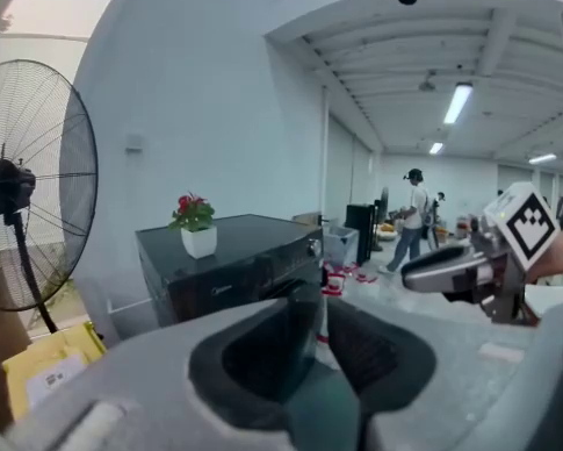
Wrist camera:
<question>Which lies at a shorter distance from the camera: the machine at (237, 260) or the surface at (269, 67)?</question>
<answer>The machine at (237, 260).</answer>
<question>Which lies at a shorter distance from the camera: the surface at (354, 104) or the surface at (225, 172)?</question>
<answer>The surface at (225, 172).</answer>
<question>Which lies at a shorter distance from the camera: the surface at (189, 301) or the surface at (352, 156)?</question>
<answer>The surface at (189, 301).</answer>
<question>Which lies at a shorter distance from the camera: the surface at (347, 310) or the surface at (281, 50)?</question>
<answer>The surface at (347, 310).</answer>
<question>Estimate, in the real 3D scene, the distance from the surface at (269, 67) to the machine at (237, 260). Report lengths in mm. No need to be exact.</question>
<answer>~1606 mm.</answer>
